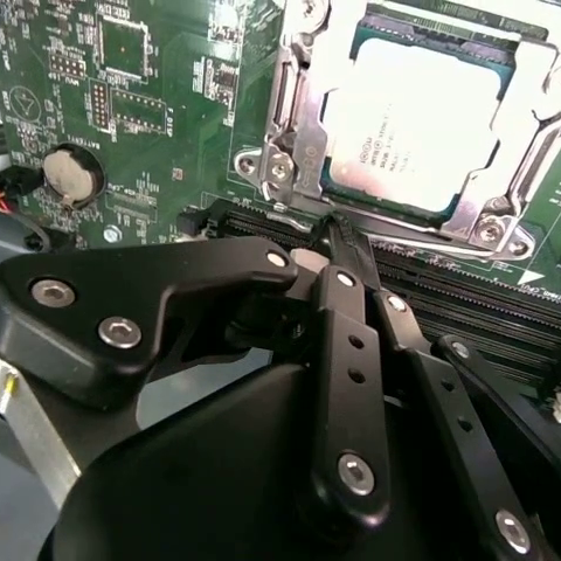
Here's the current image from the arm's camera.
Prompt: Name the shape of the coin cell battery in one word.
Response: Round

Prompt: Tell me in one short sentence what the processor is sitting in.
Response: The processor is sitting in a metal-framed socket on the circuit board.

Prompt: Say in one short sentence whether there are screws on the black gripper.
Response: Yes, there are several silver screws on the black gripper.

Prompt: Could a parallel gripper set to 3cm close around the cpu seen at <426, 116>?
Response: no

